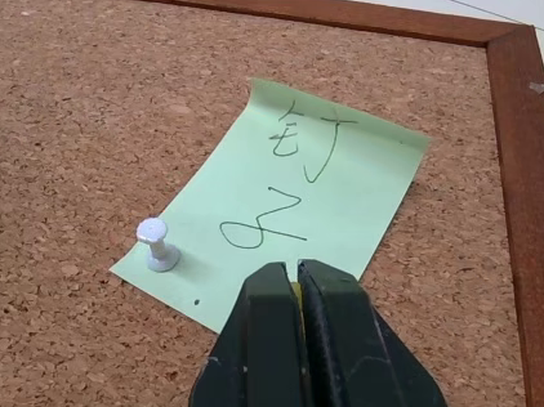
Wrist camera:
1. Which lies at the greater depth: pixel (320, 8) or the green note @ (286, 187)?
pixel (320, 8)
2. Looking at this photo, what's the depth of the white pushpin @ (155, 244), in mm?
109mm
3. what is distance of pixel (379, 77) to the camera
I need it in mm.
176mm
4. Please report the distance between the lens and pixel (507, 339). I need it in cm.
11.1cm
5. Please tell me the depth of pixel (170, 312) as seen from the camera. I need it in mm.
109mm
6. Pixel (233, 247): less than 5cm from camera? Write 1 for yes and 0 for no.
0
